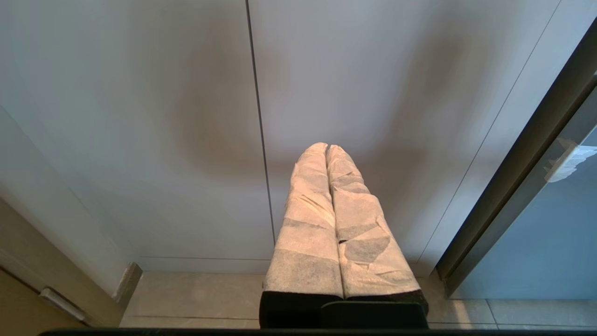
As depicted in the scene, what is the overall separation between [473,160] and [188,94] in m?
0.613

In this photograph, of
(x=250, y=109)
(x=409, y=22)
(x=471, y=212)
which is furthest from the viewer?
(x=471, y=212)

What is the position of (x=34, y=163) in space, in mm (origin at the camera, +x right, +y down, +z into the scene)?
(-544, -13, 648)

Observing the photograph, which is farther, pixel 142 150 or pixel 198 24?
pixel 142 150

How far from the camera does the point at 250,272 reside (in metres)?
1.085

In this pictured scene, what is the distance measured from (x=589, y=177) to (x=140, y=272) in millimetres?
1259

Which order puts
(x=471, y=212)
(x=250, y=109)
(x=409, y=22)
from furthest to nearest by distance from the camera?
(x=471, y=212), (x=250, y=109), (x=409, y=22)

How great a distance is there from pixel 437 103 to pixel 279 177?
1.216ft

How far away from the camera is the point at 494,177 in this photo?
752 millimetres

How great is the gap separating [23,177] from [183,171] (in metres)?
0.303

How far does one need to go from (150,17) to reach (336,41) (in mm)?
289

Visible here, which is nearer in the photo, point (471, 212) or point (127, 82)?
point (127, 82)

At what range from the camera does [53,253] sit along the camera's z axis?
2.337 feet

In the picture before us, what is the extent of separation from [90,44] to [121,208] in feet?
1.499

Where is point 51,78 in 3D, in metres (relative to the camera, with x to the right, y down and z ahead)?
(-0.425, -0.159, 0.540)

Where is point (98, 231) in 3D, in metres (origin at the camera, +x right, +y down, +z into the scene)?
(-0.546, 0.173, 0.859)

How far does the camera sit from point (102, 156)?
67.7 cm

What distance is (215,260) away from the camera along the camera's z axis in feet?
3.365

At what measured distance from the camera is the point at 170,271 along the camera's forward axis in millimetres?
1089

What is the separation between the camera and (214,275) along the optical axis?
1081 millimetres

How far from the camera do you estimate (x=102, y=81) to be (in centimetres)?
54.7

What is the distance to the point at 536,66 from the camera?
0.517m
